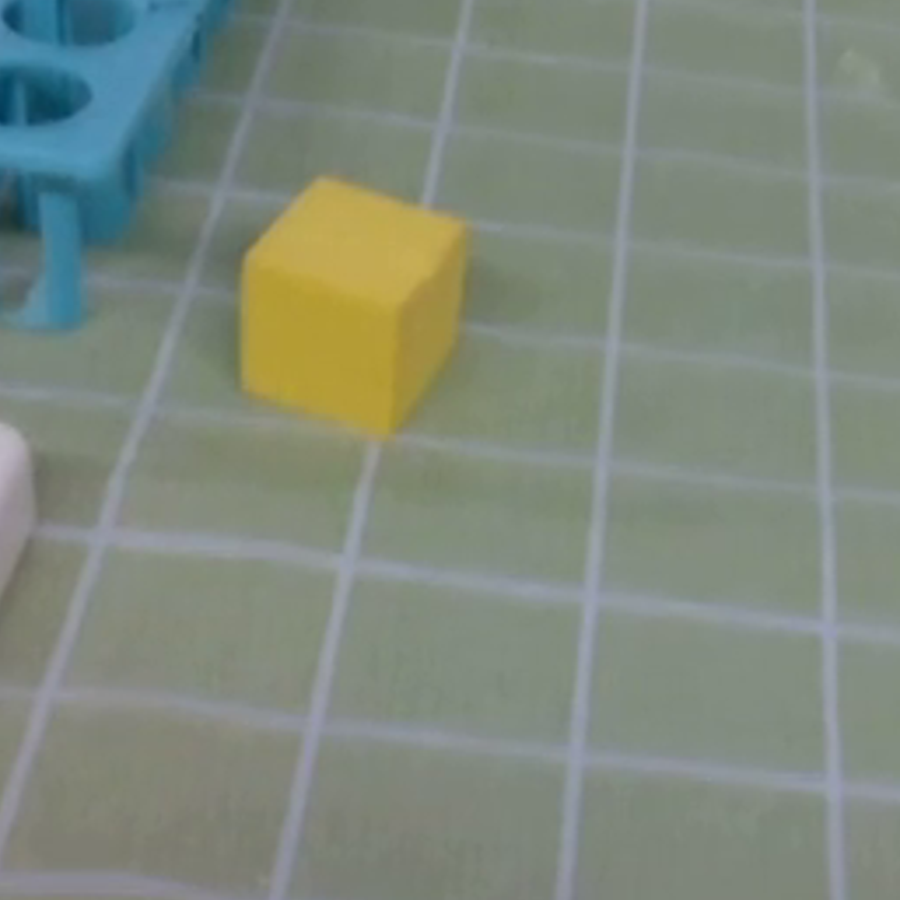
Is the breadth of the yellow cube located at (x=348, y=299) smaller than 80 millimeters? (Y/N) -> Y
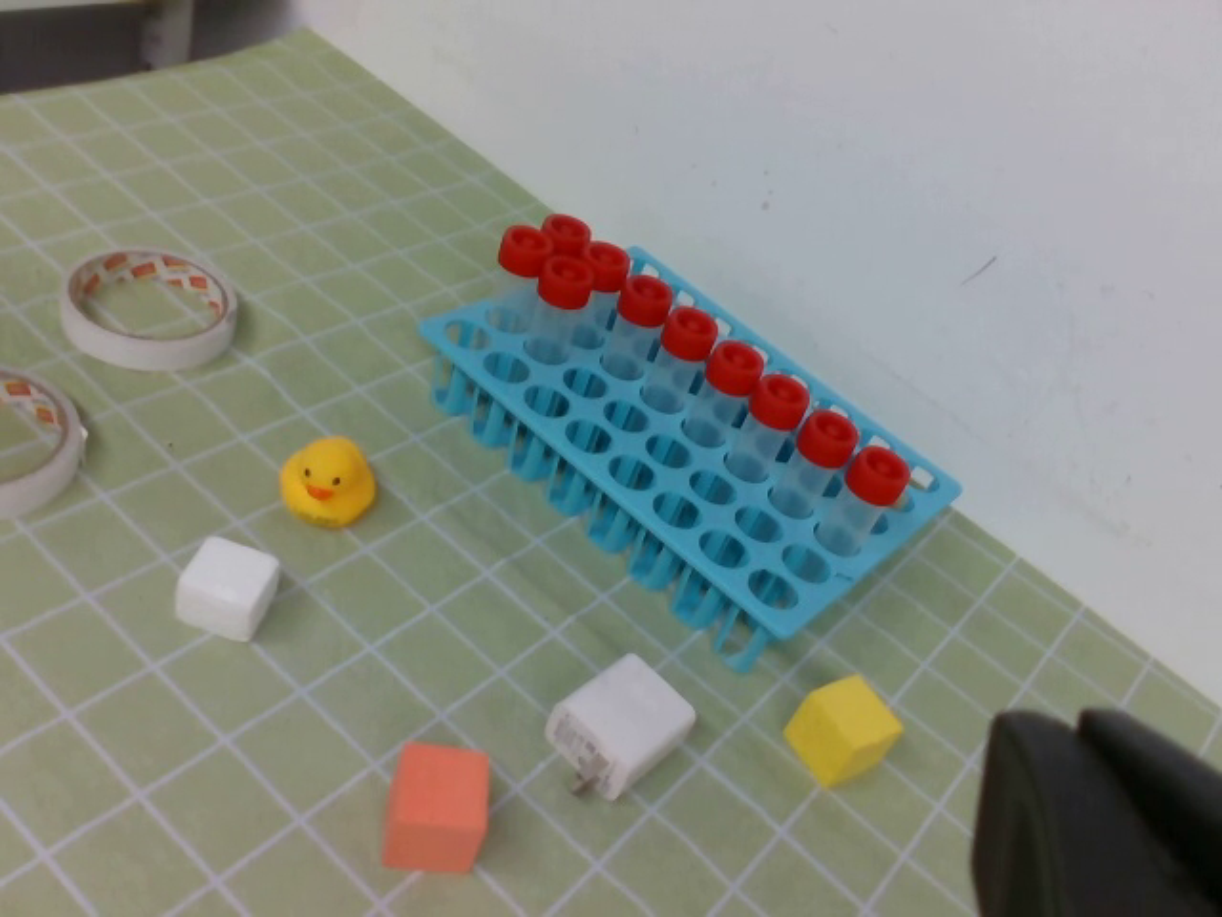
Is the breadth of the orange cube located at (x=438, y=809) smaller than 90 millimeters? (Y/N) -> Y
